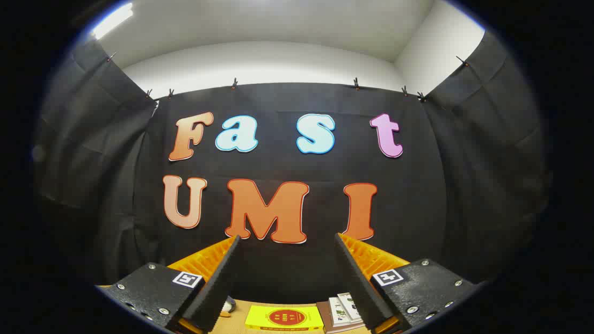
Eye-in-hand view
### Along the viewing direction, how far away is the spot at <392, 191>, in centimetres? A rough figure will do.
77

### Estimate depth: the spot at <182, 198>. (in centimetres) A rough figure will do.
78

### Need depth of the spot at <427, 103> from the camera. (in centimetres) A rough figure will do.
99

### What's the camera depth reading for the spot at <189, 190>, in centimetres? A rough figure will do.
80

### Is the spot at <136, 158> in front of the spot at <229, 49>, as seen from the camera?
Yep

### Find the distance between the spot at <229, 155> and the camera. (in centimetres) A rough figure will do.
86

